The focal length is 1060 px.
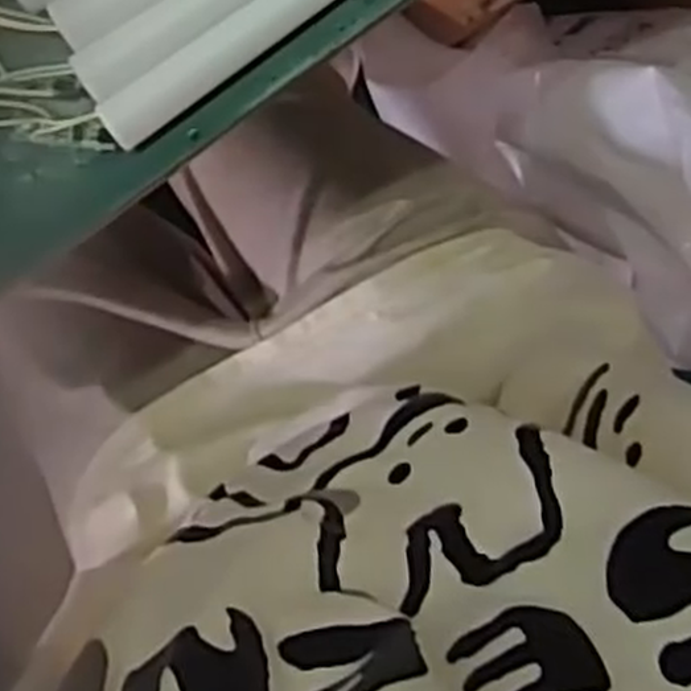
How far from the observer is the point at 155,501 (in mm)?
588

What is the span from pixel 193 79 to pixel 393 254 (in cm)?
27.1

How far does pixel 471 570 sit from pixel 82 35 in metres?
0.200

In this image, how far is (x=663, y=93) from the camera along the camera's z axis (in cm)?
55.4

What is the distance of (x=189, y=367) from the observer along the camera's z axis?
2.099 feet

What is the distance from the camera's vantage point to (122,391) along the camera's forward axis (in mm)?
640

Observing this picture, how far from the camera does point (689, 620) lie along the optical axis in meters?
0.255

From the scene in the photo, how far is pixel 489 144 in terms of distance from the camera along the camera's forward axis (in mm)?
687

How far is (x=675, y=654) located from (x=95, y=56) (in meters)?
0.232

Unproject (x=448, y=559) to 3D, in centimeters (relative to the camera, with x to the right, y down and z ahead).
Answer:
(3.1, 6.3, 33.1)

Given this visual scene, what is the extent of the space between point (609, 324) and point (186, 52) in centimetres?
28.0

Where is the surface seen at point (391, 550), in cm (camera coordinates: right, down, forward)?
(1.5, 6.4, 34.7)

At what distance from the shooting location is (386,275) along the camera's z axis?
589mm

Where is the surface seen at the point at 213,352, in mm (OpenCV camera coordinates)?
(-79, 3, 639)

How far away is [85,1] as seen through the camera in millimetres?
320

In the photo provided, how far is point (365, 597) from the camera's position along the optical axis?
0.323m
